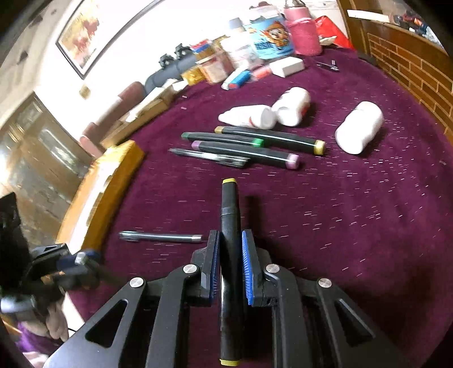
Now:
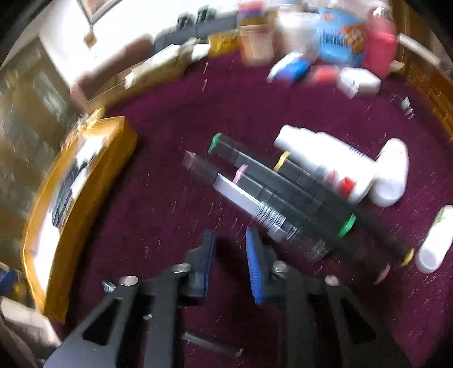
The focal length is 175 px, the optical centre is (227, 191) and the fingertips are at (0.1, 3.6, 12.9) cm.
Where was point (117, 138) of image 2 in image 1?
[128, 155]
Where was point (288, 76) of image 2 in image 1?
[234, 84]
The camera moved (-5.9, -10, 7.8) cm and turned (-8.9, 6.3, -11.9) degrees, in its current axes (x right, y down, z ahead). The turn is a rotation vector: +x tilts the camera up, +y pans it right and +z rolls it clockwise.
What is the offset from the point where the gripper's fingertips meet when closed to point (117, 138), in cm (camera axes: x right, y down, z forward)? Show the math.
In image 1: (128, 155)
Lens distortion: too large to triangulate
Depth ≈ 19.0 cm
Right of the camera ≈ -14.5 cm
Down from the camera ≈ -7.1 cm
Offset = (right, down, depth) - fingertips = (-14.5, -7.1, 19.0) - (0.1, 3.6, 12.9) = (-14.6, -10.7, 6.1) cm
If I closed now, would that point be between the fingertips? no
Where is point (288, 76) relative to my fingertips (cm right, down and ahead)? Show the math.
In image 1: (234, 84)
Lens distortion: too large to triangulate
Depth ≈ 21.5 cm
Right of the camera ≈ 9.6 cm
Down from the camera ≈ -17.9 cm
Offset = (right, down, depth) - fingertips = (9.6, -17.9, 21.5) - (0.1, 3.6, 12.9) = (9.5, -21.5, 8.6) cm
If I closed now, would that point be between the fingertips? no
